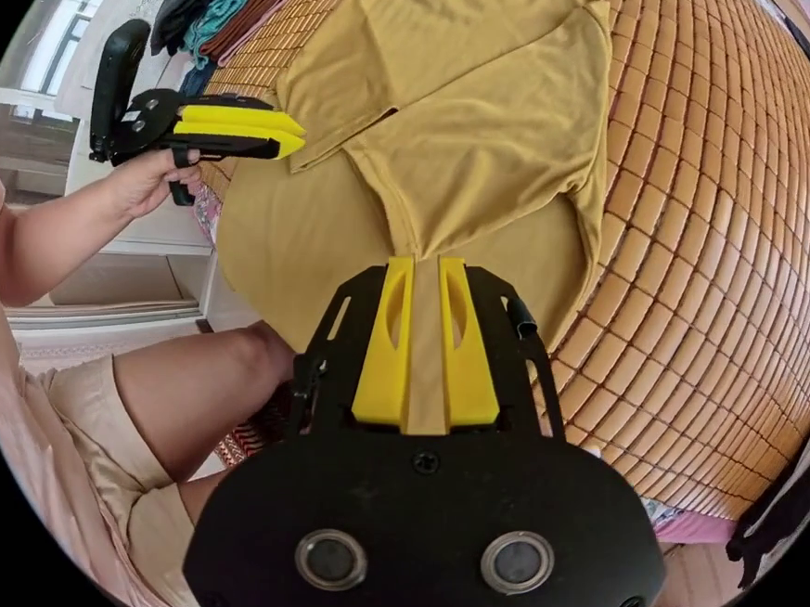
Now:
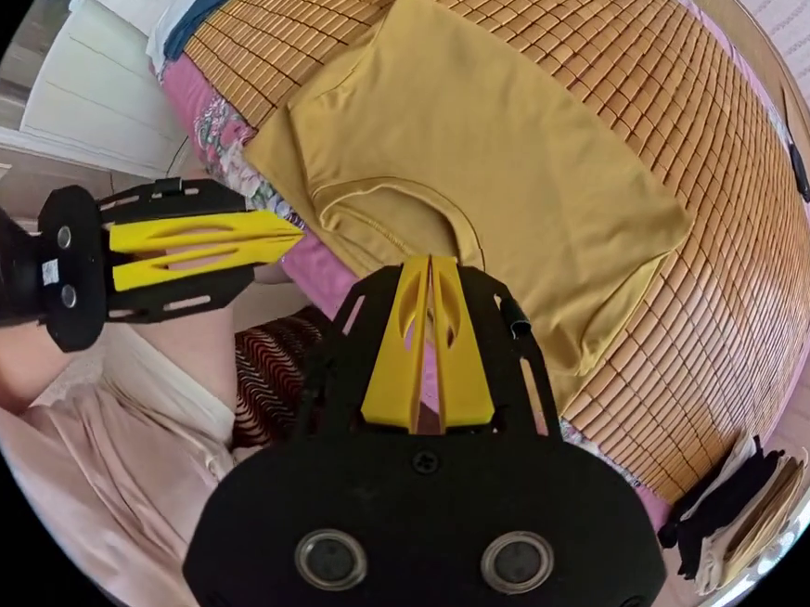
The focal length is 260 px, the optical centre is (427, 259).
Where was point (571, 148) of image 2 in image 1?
[458, 118]
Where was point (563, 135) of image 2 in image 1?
[447, 108]
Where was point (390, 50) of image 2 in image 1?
[291, 105]
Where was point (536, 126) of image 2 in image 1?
[415, 113]
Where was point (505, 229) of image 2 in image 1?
[397, 234]
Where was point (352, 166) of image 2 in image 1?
[277, 216]
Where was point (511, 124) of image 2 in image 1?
[389, 124]
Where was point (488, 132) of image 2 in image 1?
[368, 142]
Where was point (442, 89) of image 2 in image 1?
[328, 121]
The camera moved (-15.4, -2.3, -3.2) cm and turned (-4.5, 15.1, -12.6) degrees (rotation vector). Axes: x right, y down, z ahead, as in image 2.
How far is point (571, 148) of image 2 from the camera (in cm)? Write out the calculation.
Same point in image 1: (458, 118)
Lens distortion: too large to triangulate
Depth ≈ 24.3 cm
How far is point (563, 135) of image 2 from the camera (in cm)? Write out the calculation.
Same point in image 1: (447, 108)
Lens distortion: too large to triangulate
Depth ≈ 24.4 cm
